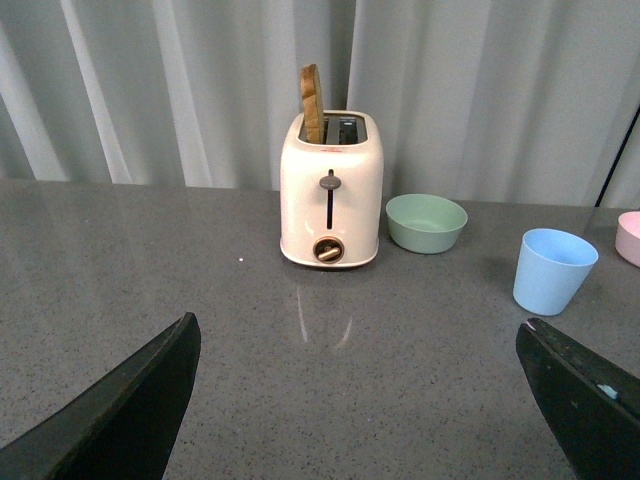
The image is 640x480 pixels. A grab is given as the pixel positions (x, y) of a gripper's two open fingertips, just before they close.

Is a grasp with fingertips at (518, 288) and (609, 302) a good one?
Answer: No

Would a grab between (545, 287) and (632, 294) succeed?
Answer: No

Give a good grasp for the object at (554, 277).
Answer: [[512, 255], [595, 280]]

